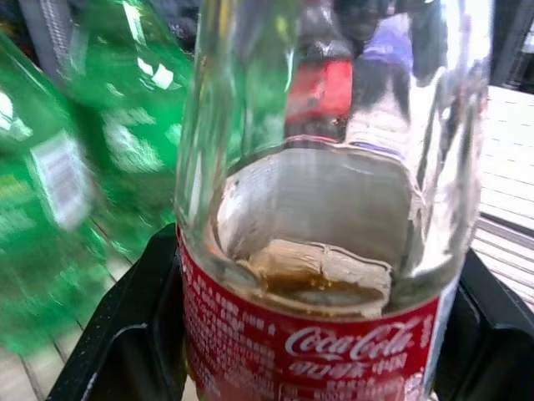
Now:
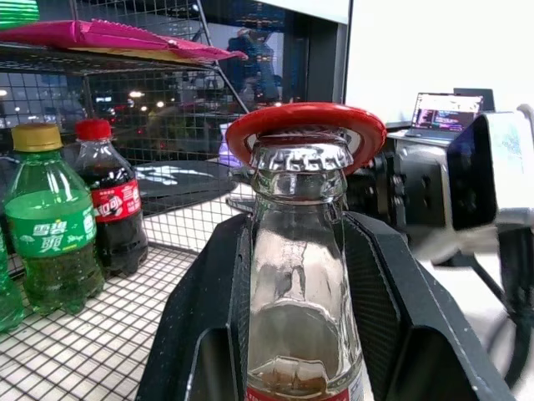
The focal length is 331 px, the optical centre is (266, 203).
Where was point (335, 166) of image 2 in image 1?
moved
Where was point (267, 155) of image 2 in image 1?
moved
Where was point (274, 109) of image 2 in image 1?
moved
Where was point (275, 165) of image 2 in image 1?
moved
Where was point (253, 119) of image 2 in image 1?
moved
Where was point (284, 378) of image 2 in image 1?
moved
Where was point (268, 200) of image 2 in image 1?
moved
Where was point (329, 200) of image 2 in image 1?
moved
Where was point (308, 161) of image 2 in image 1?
out of view
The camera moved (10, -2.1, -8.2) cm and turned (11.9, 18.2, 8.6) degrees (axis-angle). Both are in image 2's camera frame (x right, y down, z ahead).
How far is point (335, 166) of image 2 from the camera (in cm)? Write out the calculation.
Match in image 1: it moved, so can't triangulate
Depth ≈ 8.5 cm
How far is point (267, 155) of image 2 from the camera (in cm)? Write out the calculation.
Match in image 1: it moved, so can't triangulate
Depth ≈ 8.8 cm
